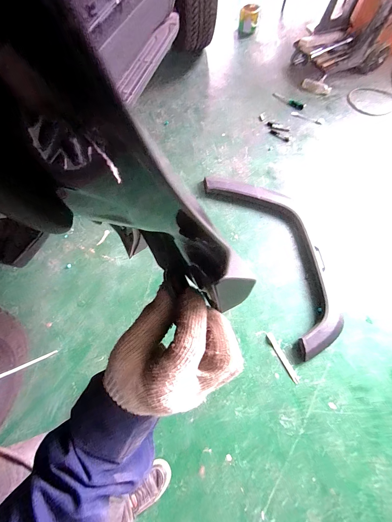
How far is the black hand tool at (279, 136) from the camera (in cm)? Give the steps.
Edge pixels: (269, 131), (289, 141)
Physical size parallel to the image plane ~ 15.1 cm
Size in the image = sqrt((289 - 269)**2 + (141 - 131)**2) = 22 px
Focal length ~ 240 px
Depth = focal length * physical size / size in the image = 240 * 15.1 / 22 = 164.7 cm
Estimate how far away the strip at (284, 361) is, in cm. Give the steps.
Edge pixels: (267, 332), (298, 384)
Physical size parallel to the image plane ~ 27.4 cm
Size in the image = sqrt((298 - 267)**2 + (384 - 332)**2) = 61 px
Depth = focal length * physical size / size in the image = 240 * 27.4 / 61 = 107.8 cm
